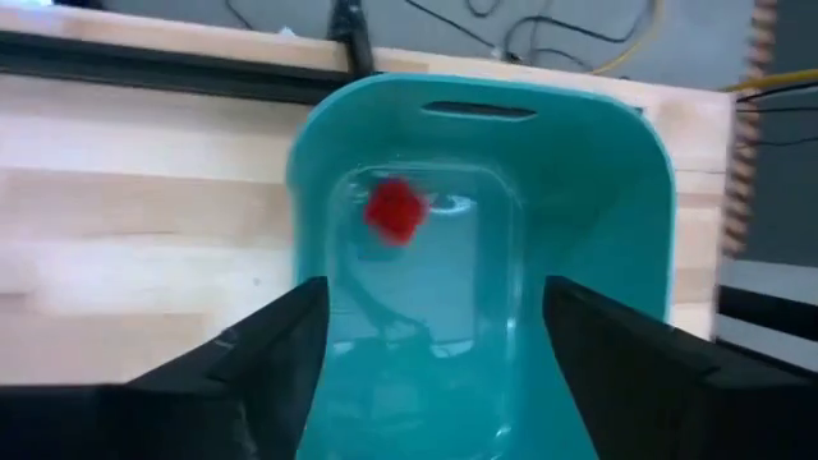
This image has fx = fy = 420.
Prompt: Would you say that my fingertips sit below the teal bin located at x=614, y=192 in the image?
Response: Yes.

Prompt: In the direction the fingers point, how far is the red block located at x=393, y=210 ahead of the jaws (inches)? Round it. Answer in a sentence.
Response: Along where the gripper points, the separation between its tips and the red block located at x=393, y=210 is 6 in.

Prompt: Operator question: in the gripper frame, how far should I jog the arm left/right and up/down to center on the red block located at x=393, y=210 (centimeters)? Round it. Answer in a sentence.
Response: To center the red block located at x=393, y=210 on the tool axis, the gripper moves 2 cm to the left and 3 cm down.

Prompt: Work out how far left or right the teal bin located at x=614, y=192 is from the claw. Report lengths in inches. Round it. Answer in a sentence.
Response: Laterally, the teal bin located at x=614, y=192 lies away from the gripper tips by 4 in to the right.

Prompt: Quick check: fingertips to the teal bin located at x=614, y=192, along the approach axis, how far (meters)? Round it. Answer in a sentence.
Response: Looking down the gripper's axis, the fingertips are behind the teal bin located at x=614, y=192 by 0.13 m.

